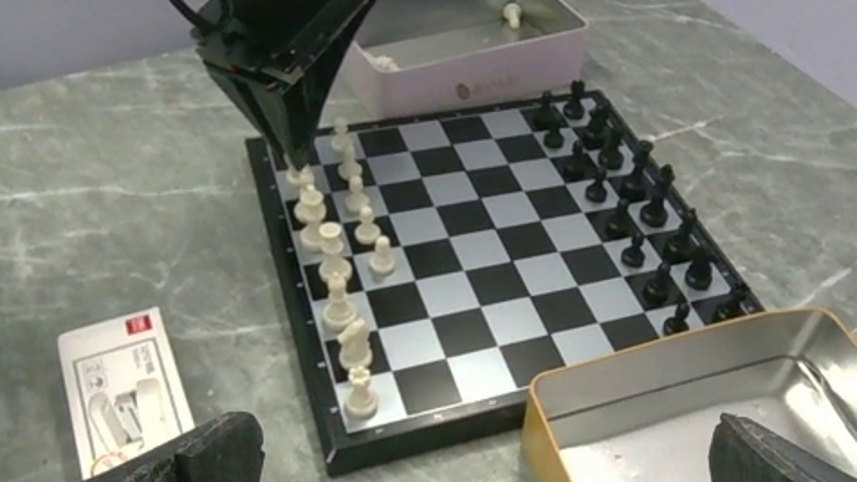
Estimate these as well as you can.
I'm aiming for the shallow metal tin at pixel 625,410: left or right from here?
Right
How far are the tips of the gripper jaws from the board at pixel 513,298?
33.5 centimeters
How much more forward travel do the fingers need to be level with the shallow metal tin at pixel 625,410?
17.1 centimeters
